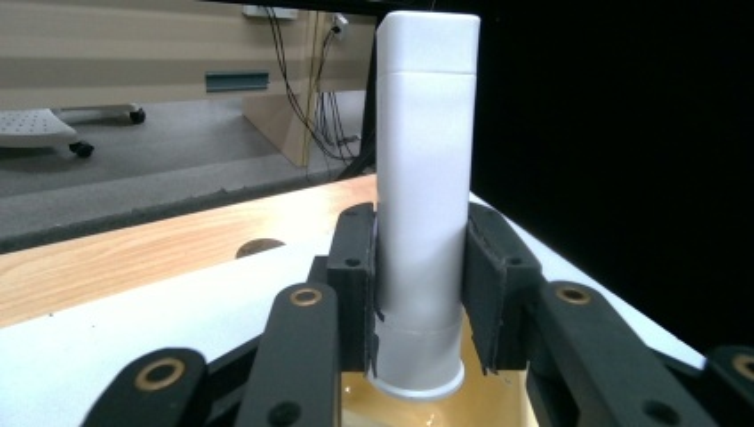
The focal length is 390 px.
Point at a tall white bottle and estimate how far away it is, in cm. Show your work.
Position in the image: (424, 198)
Endpoints: (378, 205), (467, 207)
Apparent size = sqrt((467 - 378)^2 + (207 - 205)^2) = 89 px
True size ≈ 2.1 cm
Depth = focal length * true size / apparent size = 390 * 2.1 / 89 = 9.2 cm
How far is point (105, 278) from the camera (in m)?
0.29
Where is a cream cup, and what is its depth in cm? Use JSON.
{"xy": [424, 225], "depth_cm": 8.9}
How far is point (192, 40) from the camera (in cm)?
114.1
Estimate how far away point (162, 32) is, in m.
1.09
